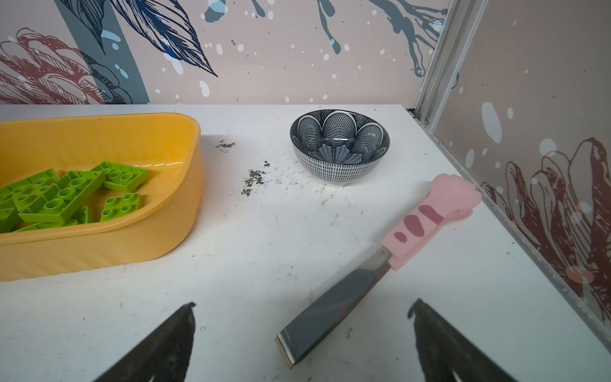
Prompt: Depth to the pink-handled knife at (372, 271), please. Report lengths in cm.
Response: Somewhere near 17.6 centimeters.

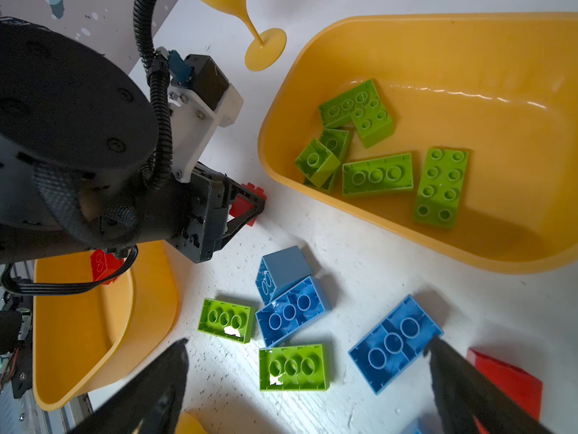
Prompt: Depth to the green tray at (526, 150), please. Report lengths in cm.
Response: Somewhere near 17.8 centimeters.

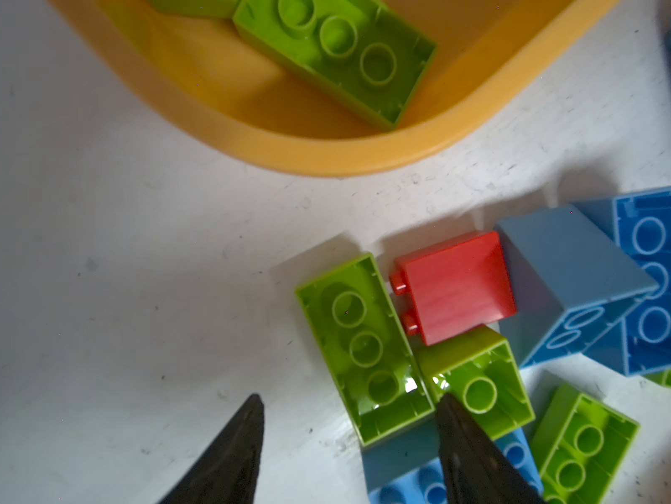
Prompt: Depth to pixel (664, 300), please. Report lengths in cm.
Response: Somewhere near 10.6 centimeters.

